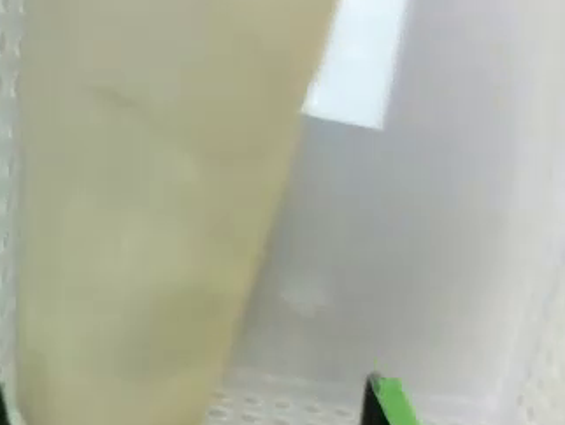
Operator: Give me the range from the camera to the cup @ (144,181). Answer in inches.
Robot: 5.6 inches.
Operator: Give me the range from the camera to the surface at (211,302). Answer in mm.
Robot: 164 millimetres.
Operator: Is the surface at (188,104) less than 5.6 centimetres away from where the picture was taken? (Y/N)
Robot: N.
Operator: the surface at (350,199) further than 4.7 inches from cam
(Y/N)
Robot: Y.
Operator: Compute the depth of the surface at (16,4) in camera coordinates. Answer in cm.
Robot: 14.3 centimetres.
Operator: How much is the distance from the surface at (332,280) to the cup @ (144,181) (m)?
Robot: 0.117 metres.
